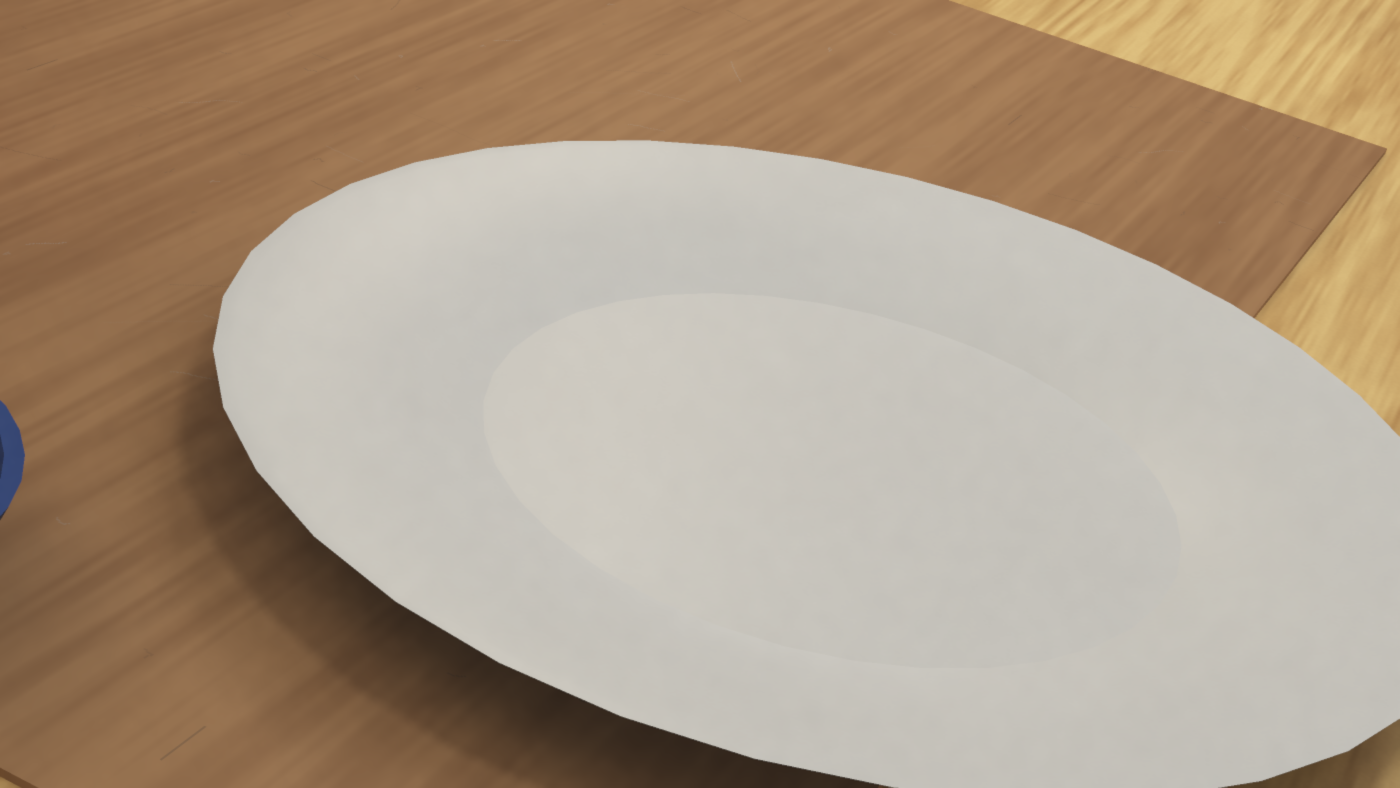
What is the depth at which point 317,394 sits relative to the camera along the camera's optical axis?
0.41 meters

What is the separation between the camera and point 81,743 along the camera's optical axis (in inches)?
13.29

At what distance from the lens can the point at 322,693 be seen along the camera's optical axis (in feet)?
1.18

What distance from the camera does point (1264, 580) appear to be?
42.3 centimetres

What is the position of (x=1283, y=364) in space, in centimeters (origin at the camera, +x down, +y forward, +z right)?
(-0.6, 49.0, 11.9)

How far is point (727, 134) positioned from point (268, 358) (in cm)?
19.8

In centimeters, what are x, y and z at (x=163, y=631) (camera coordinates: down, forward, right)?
(3.6, 36.4, -8.2)

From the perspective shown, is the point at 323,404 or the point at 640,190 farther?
the point at 640,190

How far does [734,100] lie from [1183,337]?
0.508 ft

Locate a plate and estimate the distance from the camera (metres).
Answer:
(828, 466), 0.440 metres

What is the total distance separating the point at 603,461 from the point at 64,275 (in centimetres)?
11.4

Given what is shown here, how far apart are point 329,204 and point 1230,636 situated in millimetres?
191

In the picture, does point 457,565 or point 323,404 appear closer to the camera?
point 457,565

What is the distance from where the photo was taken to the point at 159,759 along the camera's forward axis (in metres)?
0.34

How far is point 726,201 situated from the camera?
517 millimetres

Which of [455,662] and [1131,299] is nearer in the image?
[455,662]

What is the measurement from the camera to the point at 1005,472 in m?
0.45

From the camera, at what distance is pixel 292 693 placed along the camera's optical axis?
1.171 ft
